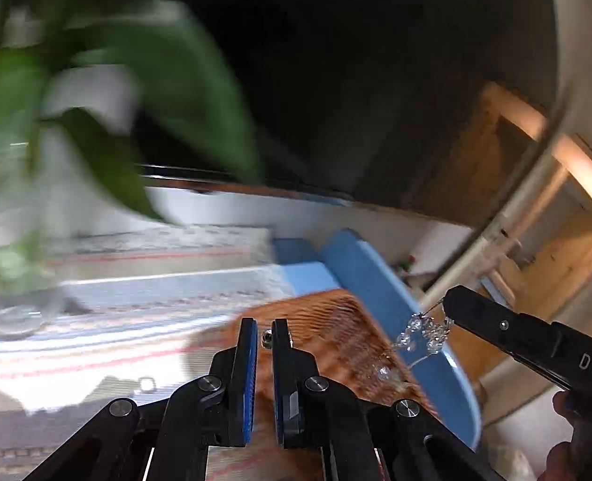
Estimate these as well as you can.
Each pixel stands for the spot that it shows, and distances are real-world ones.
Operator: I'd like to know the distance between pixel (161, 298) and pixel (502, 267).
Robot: around 130.6 in
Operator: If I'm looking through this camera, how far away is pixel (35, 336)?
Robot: around 6.3 in
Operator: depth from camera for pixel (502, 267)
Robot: around 100.5 in
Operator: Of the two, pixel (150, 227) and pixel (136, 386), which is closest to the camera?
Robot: pixel (136, 386)
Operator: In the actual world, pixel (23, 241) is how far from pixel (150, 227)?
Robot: around 5.6 in
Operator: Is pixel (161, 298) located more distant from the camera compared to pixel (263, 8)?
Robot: yes
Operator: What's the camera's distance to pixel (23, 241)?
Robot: around 6.8 in
